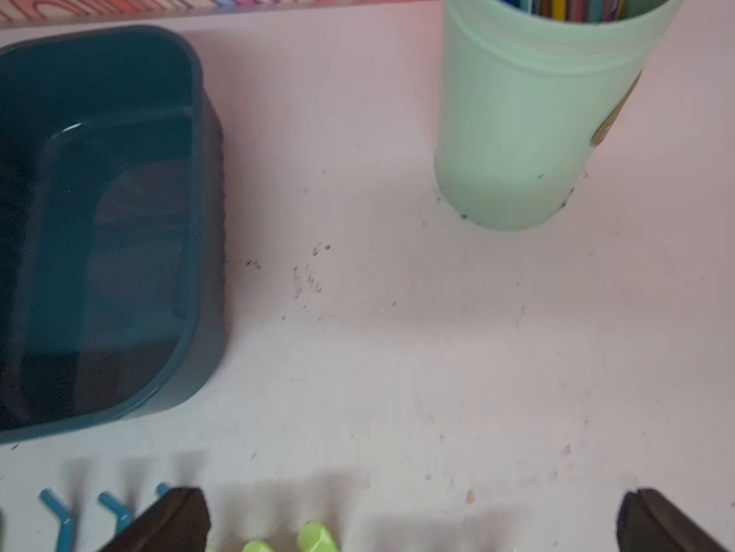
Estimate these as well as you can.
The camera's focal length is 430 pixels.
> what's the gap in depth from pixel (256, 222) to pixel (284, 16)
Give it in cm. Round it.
7
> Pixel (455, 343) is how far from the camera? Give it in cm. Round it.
28
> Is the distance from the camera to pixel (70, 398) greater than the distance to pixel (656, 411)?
Yep.
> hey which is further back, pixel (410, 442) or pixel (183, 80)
pixel (183, 80)
